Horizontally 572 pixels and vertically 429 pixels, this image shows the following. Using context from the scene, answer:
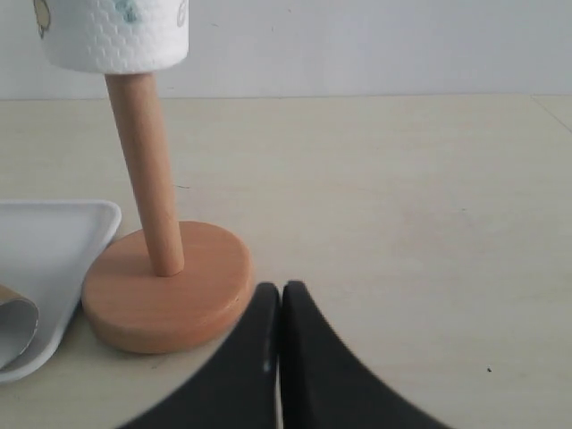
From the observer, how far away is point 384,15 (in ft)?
1.943

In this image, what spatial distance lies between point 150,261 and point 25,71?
0.486 m

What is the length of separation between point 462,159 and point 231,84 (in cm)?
34.0

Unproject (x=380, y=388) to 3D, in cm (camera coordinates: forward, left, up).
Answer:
(7.1, -1.5, -3.1)

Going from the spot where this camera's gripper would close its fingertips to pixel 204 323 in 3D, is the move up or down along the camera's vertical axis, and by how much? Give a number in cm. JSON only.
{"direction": "down", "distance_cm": 5.3}

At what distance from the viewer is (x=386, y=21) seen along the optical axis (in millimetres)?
597

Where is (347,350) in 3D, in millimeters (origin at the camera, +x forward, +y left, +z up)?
(84, -12, -29)

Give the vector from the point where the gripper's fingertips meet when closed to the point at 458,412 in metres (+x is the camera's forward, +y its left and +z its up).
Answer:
(0.142, -0.103, -0.095)

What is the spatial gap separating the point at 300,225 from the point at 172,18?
25.0 cm

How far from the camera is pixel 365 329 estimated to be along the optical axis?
0.312m

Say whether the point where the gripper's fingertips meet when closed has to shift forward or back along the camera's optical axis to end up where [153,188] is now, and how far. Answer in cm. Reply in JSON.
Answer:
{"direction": "forward", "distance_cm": 14.8}

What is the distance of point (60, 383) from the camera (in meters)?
0.283

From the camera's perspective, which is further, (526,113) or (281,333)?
(526,113)

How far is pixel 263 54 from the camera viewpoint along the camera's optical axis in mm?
624

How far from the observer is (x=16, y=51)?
2.056 feet

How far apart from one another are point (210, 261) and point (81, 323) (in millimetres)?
101

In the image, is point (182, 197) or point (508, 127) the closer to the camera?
point (182, 197)

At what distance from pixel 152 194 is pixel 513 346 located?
0.845 ft

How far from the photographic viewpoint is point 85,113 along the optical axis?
62.5 cm

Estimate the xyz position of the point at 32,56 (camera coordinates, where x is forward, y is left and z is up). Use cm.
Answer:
(63.1, 35.8, 19.8)

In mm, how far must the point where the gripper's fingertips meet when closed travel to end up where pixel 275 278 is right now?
237

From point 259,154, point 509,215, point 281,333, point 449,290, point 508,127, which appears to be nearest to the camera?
point 281,333

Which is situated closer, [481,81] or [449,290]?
[449,290]

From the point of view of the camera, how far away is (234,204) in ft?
1.442

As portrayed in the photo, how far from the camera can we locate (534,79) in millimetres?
643

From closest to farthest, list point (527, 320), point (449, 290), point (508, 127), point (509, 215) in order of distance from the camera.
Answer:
1. point (527, 320)
2. point (449, 290)
3. point (509, 215)
4. point (508, 127)

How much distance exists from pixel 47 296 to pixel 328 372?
332 millimetres
